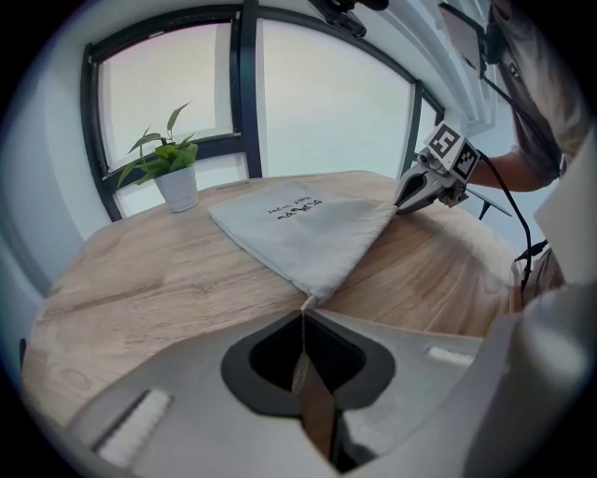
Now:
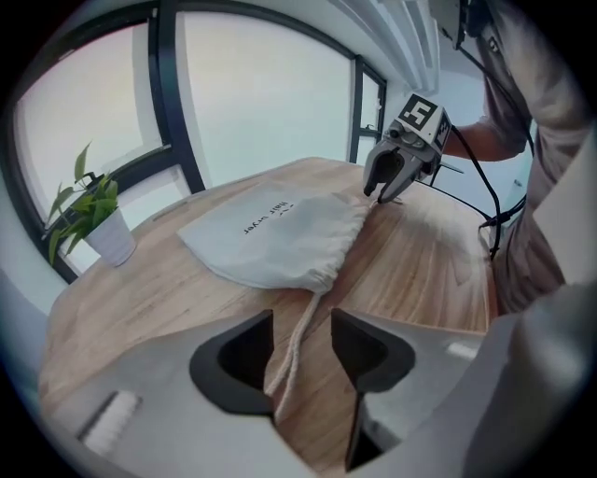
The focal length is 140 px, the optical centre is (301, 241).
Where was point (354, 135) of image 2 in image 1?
[407, 157]
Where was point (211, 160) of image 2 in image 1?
[267, 155]
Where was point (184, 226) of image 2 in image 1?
[229, 194]
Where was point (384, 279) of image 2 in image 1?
[409, 272]
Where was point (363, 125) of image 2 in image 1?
[418, 151]
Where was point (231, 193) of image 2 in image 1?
[278, 181]
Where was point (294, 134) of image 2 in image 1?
[347, 148]
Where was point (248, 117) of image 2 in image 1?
[307, 124]
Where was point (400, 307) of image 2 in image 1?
[422, 304]
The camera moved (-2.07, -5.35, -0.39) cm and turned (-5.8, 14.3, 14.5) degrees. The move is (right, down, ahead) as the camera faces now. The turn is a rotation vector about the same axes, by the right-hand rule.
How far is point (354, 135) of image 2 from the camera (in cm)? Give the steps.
Match in image 1: (407, 157)
Lens distortion: too large to triangulate
Depth: about 124.0 cm
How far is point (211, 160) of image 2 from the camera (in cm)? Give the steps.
Match in image 1: (267, 155)
Lens distortion: too large to triangulate
Depth: about 60.7 cm
